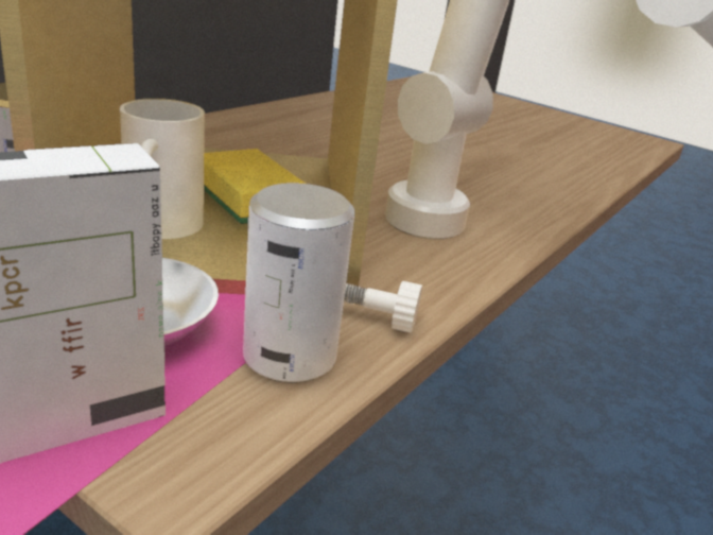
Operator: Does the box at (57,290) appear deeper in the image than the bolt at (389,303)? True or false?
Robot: false
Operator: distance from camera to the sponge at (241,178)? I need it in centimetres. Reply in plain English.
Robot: 64.4 centimetres from the camera.
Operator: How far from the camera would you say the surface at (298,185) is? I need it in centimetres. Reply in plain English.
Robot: Its depth is about 44.1 centimetres.
